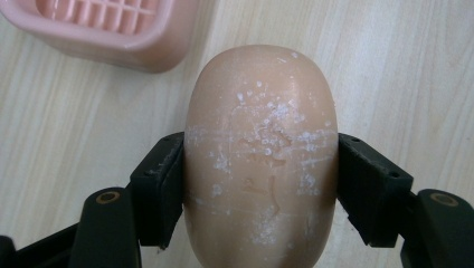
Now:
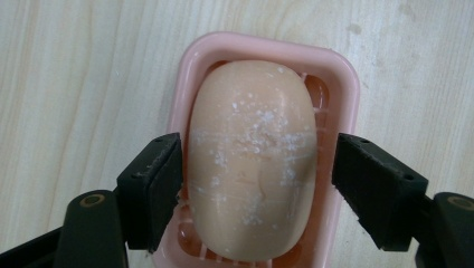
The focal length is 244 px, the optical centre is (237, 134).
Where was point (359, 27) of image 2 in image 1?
out of view
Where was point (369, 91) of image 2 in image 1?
out of view
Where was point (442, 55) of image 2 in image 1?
out of view
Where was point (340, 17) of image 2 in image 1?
out of view
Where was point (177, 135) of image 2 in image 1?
on the gripper
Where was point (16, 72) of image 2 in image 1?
out of view
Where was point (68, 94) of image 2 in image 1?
out of view
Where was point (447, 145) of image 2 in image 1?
out of view
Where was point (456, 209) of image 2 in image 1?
on the gripper
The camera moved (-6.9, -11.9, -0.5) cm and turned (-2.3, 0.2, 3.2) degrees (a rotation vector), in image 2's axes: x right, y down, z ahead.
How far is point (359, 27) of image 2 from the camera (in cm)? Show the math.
In image 1: out of view, so can't triangulate
Depth: about 14.2 cm
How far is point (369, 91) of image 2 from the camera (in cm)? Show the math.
In image 1: out of view, so can't triangulate
Depth: about 14.2 cm
